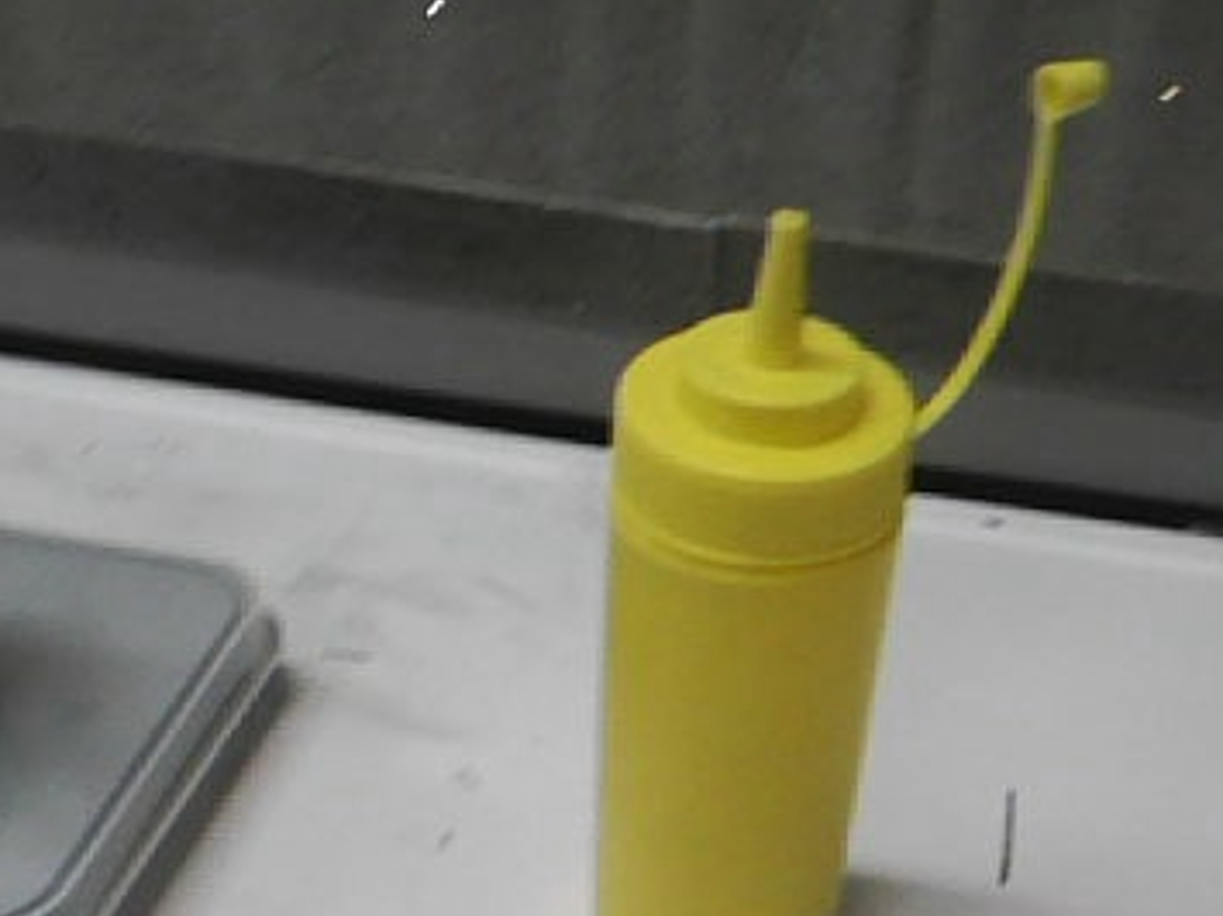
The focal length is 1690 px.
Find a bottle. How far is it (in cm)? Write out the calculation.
Pixel: (769, 428)
Opposite edges: (614, 455), (898, 549)
Span in pixels = √((898 - 614)² + (549 - 455)²) = 299 px
Physical span ≈ 6.1 cm
Distance from the camera = focal length · physical span / span in pixels = 1690 · 6.1 / 299 = 34.5 cm
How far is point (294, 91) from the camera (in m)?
0.61
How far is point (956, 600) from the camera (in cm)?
57.0
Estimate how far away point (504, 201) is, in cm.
56.4
